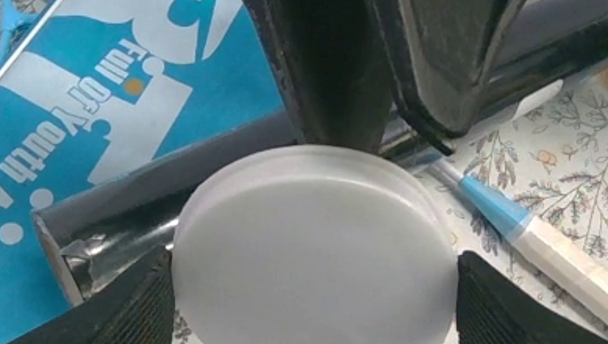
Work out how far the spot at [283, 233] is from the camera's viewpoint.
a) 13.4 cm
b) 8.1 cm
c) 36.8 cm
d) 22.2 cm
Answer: a
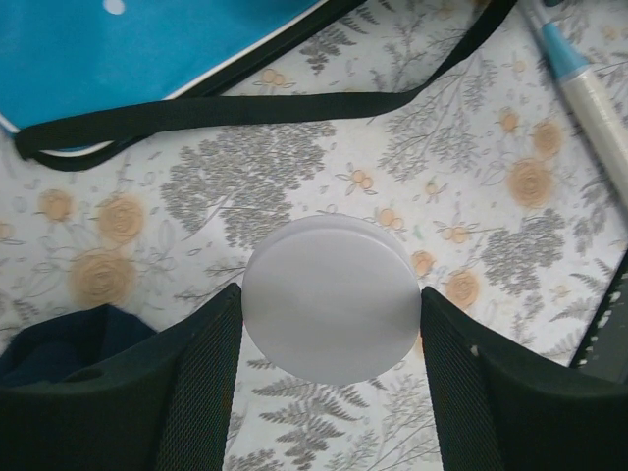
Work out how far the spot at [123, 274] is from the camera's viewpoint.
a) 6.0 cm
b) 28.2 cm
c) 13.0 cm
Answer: b
